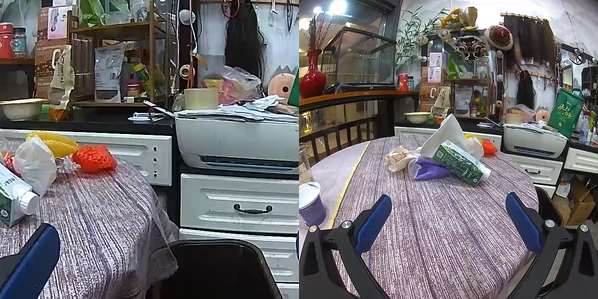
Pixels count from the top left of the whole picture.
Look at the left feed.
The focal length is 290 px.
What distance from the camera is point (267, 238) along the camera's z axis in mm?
787

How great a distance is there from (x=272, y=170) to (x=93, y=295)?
2.120 feet

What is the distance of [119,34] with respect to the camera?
1047mm

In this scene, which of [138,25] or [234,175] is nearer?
[234,175]

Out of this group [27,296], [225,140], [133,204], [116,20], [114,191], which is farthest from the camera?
[116,20]

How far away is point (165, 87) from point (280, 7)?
1.873 feet

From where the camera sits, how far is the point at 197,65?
108.7cm

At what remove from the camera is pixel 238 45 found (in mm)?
1018

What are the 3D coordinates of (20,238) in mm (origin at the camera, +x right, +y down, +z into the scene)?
(-148, 101, 301)

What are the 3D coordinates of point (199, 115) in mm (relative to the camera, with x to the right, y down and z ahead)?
(131, -89, 759)

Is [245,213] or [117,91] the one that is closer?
[245,213]

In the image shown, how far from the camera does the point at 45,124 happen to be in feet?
3.13

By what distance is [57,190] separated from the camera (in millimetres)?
450

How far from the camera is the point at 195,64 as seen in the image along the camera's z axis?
1.09 metres

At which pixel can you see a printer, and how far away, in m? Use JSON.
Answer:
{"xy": [252, 140], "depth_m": 0.715}

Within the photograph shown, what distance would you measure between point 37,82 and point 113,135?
0.61m

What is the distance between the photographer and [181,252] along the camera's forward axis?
587mm

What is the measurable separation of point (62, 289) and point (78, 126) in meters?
0.73
